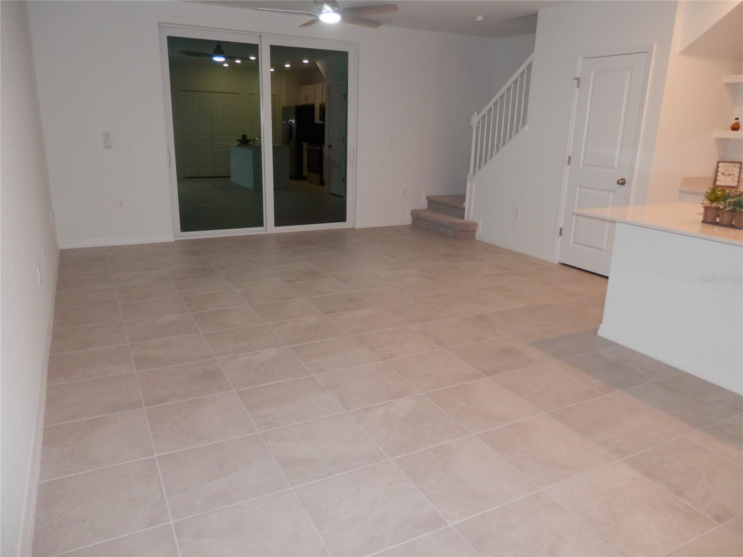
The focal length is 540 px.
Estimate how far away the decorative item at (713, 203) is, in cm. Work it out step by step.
Endpoints: (718, 187), (707, 223)
Real size ≈ 25.2 cm
Size in the image = √((718 − 707)² + (223 − 187)²) = 38 px
Distance from the camera = focal length × real size ÷ size in the image = 540 × 25.2 ÷ 38 = 358.1 cm
